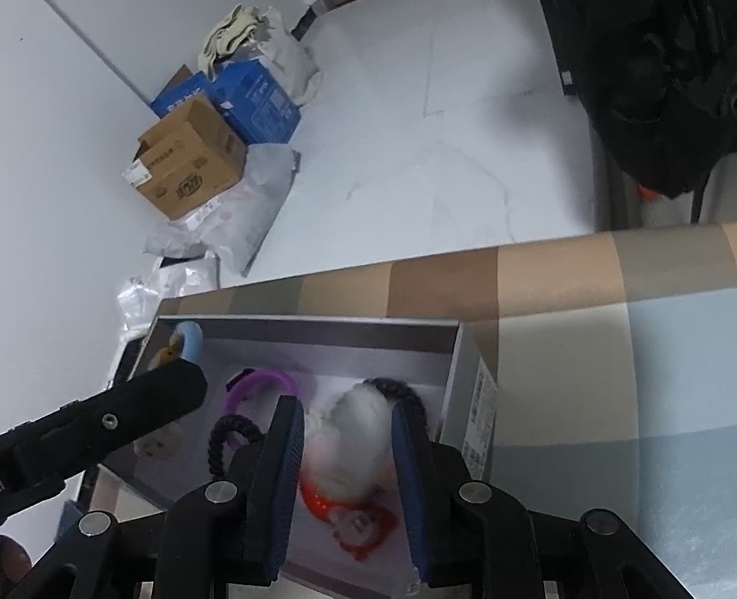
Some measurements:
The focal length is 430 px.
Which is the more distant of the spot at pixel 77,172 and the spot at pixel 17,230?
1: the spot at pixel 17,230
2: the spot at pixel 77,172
2
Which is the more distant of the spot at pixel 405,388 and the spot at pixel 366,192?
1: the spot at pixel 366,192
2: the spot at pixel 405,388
1
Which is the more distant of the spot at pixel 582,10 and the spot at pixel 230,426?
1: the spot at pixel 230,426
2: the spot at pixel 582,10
2
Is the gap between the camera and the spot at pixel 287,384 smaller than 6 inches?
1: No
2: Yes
1
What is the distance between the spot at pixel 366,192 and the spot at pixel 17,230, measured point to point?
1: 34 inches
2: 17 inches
1
